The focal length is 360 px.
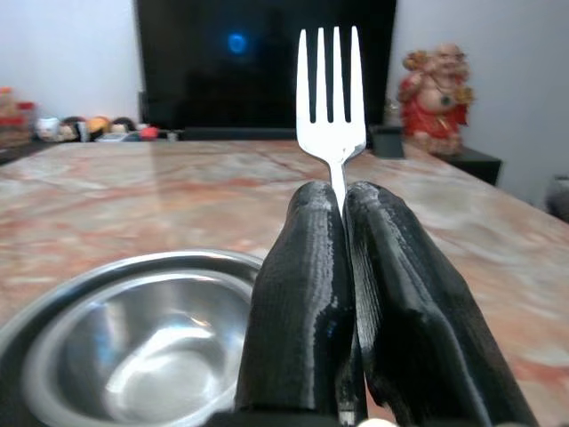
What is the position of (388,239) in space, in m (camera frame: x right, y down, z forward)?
(0.020, 0.006, 0.068)

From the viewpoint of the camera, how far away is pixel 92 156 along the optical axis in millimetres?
790

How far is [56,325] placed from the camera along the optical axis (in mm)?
199

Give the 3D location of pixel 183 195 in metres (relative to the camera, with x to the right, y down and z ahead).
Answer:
(-0.152, -0.021, 0.534)

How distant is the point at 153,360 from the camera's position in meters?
0.208

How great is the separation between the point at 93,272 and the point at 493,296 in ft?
1.049

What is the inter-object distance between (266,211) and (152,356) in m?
0.284

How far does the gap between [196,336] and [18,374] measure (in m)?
0.088

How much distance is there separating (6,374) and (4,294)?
0.548ft

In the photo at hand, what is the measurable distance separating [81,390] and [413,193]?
499mm

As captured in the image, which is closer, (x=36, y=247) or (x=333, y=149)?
(x=333, y=149)

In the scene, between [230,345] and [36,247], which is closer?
[230,345]

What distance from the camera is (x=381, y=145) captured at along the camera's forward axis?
2.593 feet

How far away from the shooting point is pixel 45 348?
183mm

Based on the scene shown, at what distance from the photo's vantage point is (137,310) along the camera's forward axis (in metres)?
0.219

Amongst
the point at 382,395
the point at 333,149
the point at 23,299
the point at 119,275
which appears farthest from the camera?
the point at 23,299

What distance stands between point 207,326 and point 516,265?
31.4 centimetres

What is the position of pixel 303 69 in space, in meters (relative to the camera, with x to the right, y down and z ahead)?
(0.007, -0.054, 0.139)

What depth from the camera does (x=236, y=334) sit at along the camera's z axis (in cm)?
21.0

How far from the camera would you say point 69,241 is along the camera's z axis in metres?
0.391

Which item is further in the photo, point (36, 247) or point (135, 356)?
point (36, 247)

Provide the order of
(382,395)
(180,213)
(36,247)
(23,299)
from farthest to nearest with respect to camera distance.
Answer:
(180,213), (36,247), (23,299), (382,395)

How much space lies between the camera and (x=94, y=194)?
21.11 inches
